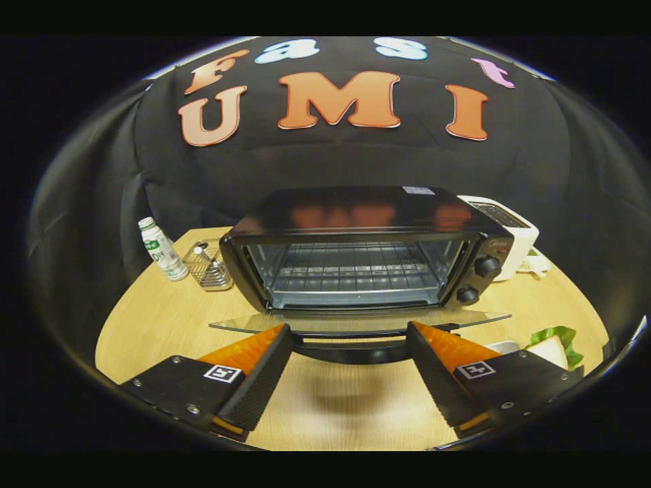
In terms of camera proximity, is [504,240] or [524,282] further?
[524,282]

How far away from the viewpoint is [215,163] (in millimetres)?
663

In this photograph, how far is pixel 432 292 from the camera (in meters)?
0.34

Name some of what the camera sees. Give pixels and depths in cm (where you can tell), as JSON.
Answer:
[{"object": "wire rack", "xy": [349, 274]}, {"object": "black toaster oven", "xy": [370, 224], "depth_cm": 25.7}, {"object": "green label", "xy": [161, 249], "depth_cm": 41.3}, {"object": "wire basket", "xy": [209, 266]}, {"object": "round wooden table", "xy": [139, 318]}, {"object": "white toaster", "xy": [508, 227]}]

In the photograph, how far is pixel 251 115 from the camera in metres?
0.55

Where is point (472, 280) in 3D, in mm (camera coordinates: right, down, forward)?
(200, 56, 253)

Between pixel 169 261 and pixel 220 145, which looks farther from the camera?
pixel 220 145

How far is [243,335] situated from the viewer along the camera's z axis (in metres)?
0.33

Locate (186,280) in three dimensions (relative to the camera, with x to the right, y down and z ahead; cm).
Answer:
(-34.8, 9.7, 46.9)

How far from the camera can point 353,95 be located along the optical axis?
490 mm

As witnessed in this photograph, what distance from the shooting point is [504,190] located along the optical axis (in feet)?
1.99

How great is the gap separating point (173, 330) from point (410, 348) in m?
0.42

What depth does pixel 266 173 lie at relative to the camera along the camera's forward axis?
0.68 m

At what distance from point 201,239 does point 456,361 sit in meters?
0.75

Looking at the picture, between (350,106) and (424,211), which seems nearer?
(424,211)

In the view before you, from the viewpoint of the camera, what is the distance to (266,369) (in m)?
0.09

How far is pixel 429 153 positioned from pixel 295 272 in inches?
22.23

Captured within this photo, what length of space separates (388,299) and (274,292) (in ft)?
0.62
